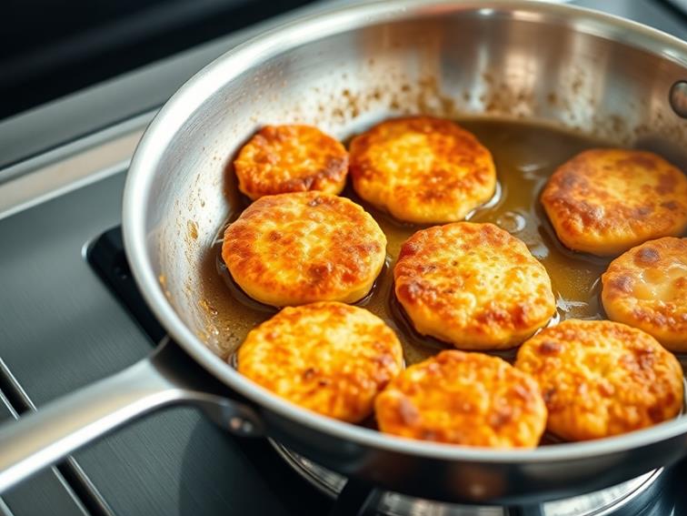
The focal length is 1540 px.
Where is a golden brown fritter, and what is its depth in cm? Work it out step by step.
Location: (462, 401)
Edge pixels: (378, 398), (545, 407)
Size in pixels = sqrt((545 - 378)^2 + (407 - 398)^2) = 167 px
True size: about 6.3 cm
Depth = focal length * true size / size in pixels = 1540 * 6.3 / 167 = 58.1 cm
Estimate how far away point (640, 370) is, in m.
0.616
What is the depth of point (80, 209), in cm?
73.1
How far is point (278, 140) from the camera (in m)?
0.722
